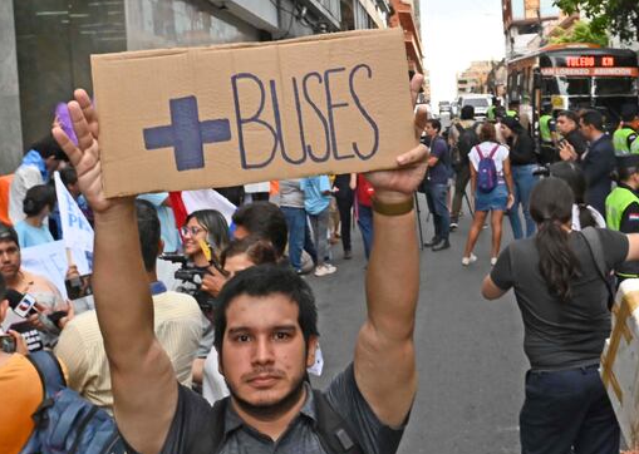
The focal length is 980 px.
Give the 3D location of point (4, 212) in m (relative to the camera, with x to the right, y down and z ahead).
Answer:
(-2.77, -0.13, 8.46)

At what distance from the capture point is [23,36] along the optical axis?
1489 cm

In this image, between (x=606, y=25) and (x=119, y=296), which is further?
(x=606, y=25)

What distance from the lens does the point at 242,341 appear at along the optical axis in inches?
94.8

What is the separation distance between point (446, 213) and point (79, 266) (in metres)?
9.64

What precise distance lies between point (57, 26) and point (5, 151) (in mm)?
4258

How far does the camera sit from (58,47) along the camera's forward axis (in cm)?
1496

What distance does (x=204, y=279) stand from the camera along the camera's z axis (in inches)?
164

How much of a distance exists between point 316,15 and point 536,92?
1092cm

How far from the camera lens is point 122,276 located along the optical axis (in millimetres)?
2280

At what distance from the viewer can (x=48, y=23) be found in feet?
49.0

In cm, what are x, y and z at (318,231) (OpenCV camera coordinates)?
(-2, 6, 1282)

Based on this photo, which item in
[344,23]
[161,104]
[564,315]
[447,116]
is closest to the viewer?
[161,104]

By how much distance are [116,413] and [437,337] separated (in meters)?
7.17

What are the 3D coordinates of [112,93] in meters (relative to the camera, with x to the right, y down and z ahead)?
(-0.48, -0.31, 2.23)

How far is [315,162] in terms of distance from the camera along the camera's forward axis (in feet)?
7.55

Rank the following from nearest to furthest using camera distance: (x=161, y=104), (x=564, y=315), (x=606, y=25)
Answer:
(x=161, y=104), (x=564, y=315), (x=606, y=25)

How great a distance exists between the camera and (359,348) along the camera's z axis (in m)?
2.47

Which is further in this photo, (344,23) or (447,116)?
(447,116)

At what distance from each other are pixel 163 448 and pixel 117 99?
841 mm

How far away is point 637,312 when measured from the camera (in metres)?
3.02

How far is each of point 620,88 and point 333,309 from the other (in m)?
18.4

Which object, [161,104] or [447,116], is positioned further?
[447,116]
